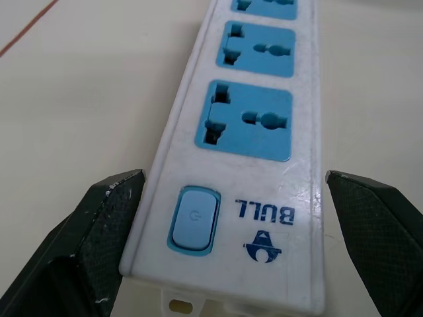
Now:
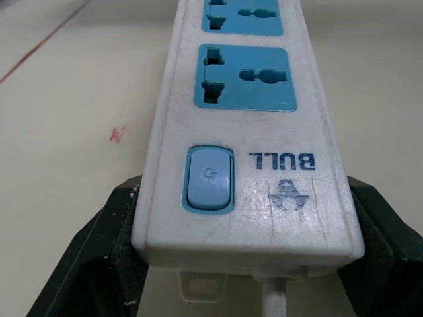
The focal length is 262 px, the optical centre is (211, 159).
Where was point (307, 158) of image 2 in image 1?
moved
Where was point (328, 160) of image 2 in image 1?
moved
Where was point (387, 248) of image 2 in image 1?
on the gripper
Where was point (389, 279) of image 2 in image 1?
on the gripper
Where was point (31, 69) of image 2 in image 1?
out of view
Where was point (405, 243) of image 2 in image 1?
on the gripper
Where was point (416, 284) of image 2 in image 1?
on the gripper
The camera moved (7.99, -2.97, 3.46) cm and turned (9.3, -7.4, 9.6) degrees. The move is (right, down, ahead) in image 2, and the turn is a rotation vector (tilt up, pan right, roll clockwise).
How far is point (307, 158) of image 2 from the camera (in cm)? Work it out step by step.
Match in image 1: it moved, so can't triangulate
Depth ≈ 7.0 cm
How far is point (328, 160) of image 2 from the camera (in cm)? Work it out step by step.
Match in image 1: it moved, so can't triangulate
Depth ≈ 7.0 cm
